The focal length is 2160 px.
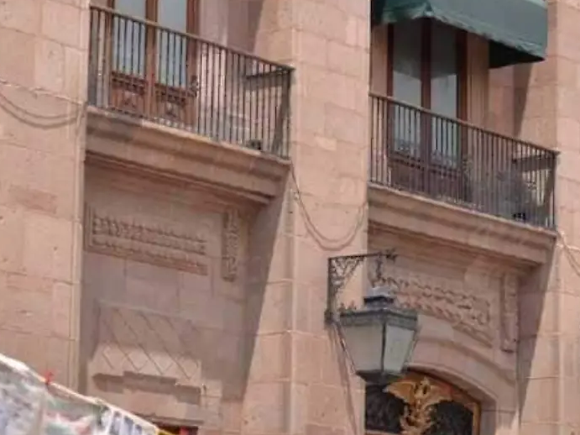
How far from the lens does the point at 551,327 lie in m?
21.2

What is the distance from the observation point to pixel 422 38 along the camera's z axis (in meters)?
21.3

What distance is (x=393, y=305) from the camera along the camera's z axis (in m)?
18.0

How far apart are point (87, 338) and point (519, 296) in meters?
5.88

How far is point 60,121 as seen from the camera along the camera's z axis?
1646cm

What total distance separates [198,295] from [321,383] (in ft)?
4.31

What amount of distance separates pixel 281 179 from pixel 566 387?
445cm

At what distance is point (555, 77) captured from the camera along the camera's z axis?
71.7ft

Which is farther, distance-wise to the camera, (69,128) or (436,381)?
(436,381)

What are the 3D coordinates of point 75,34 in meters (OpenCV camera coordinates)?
(-1.63, -1.40, 16.79)

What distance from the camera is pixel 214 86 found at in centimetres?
1846

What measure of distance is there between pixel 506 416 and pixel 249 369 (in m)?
3.76

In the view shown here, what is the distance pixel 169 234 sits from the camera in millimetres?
17956

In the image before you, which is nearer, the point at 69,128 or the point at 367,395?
the point at 69,128

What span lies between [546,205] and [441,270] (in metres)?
1.58

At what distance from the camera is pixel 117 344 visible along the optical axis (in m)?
17.3

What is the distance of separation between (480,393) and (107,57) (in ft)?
18.3

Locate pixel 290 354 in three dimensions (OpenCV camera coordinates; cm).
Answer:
(0, 116, 1823)

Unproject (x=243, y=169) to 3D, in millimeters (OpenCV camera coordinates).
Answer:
(-382, -401, 18099)

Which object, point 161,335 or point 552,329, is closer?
point 161,335

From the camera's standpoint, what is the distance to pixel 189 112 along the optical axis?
18.3m
